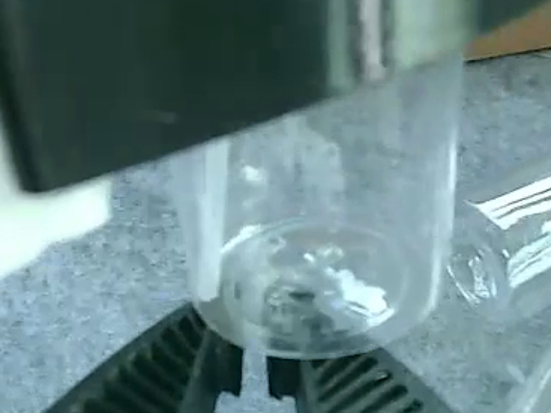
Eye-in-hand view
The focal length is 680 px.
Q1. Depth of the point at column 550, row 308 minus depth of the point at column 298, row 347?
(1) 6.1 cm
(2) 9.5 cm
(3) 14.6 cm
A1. 2

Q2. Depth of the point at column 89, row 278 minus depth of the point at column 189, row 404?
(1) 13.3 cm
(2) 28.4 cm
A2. 1

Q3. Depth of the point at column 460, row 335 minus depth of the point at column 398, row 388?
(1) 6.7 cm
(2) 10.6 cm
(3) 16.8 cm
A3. 2

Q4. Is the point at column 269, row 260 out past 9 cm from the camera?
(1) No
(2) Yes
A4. 2

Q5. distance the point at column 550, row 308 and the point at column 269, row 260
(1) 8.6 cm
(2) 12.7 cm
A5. 2

